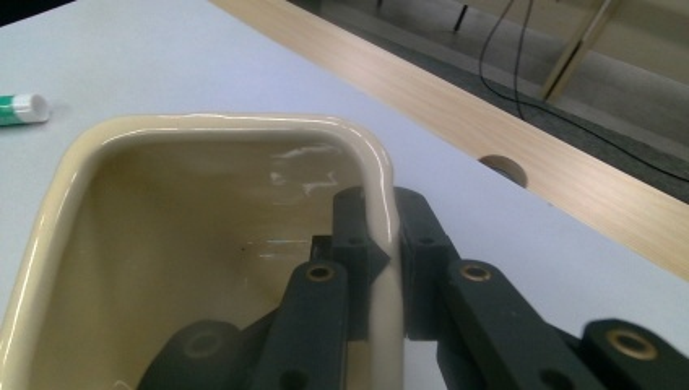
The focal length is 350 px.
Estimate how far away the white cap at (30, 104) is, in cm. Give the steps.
True size ~ 2.4 cm
Edge pixels: (30, 95), (30, 122)
Size in pixels = 122 - 95 = 27 px
Distance from the camera = focal length * true size / size in pixels = 350 * 2.4 / 27 = 31.1 cm
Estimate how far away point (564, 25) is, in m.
1.164
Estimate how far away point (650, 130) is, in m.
1.258
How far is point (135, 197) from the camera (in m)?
0.125
